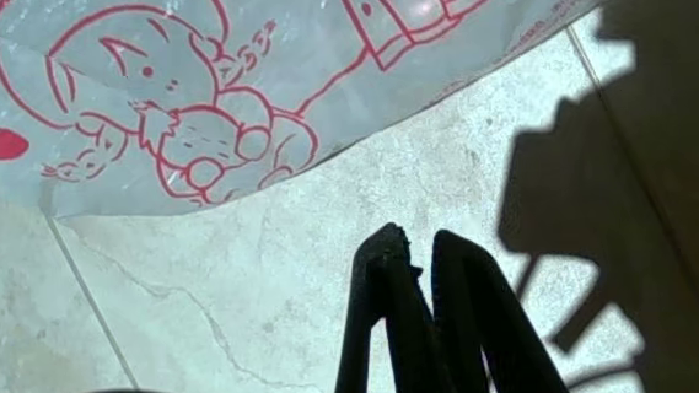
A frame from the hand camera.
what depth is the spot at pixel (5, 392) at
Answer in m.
The camera is 0.491 m from the spot at pixel (5, 392).
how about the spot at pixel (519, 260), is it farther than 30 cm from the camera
Yes
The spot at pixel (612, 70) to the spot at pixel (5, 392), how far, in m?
It comes to 0.404 m.
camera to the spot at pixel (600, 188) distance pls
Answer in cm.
I'd say 36.2 cm.
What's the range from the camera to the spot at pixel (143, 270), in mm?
446 mm or so.
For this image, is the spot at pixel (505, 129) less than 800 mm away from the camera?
Yes
